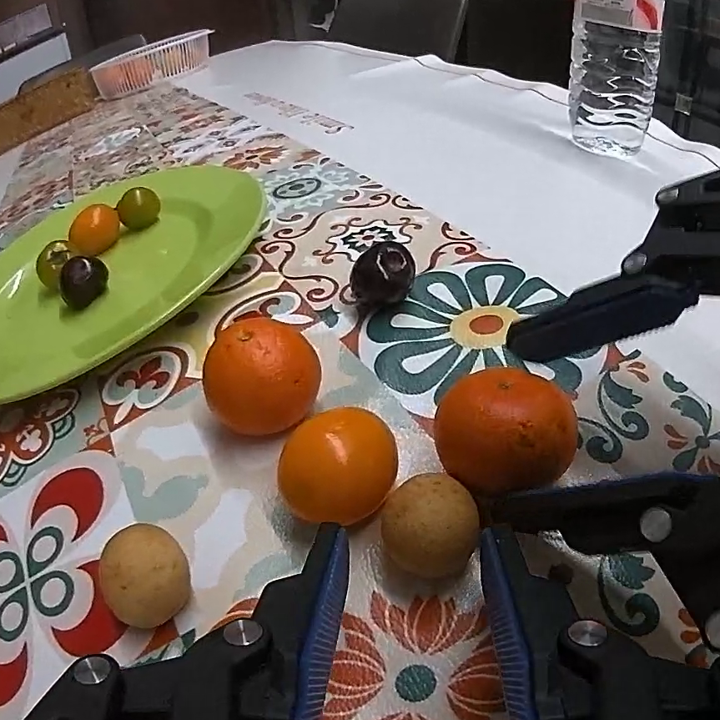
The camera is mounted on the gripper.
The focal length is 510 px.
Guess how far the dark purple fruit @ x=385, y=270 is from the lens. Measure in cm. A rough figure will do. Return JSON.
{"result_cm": 20}
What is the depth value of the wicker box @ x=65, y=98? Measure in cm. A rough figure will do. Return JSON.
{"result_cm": 66}
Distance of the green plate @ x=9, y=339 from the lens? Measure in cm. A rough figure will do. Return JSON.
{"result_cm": 21}
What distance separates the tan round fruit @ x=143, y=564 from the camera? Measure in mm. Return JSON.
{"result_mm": 116}
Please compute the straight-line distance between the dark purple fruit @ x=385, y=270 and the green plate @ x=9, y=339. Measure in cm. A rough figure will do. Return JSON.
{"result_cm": 21}
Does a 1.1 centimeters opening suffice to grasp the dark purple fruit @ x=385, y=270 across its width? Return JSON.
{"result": false}
